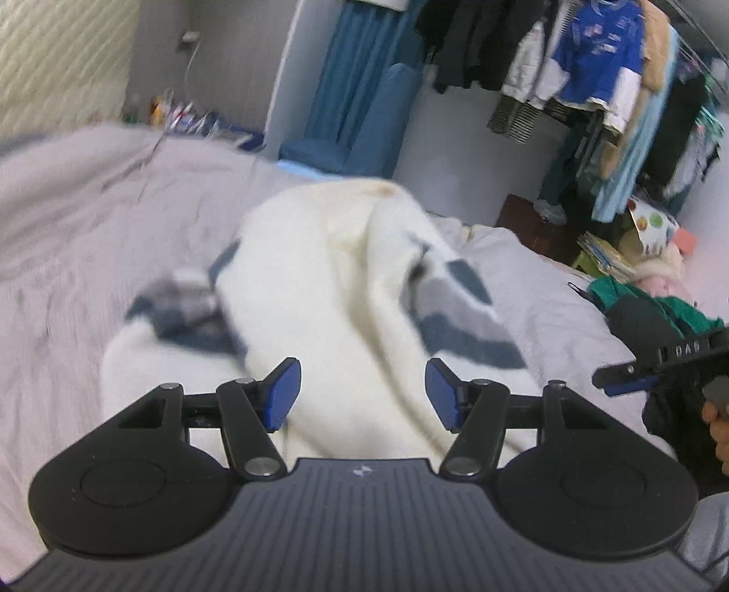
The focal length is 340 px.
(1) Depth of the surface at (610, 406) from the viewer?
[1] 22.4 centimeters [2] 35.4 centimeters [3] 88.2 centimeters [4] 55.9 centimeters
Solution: 2
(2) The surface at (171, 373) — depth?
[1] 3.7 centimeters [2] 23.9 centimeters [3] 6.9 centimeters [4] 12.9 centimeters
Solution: 2
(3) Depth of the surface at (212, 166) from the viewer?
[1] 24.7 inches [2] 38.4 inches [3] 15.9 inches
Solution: 1
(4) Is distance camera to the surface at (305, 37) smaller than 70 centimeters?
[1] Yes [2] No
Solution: 2
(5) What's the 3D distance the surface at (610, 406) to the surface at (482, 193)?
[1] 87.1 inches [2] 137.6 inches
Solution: 1
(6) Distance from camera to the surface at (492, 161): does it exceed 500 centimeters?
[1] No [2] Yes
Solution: 1
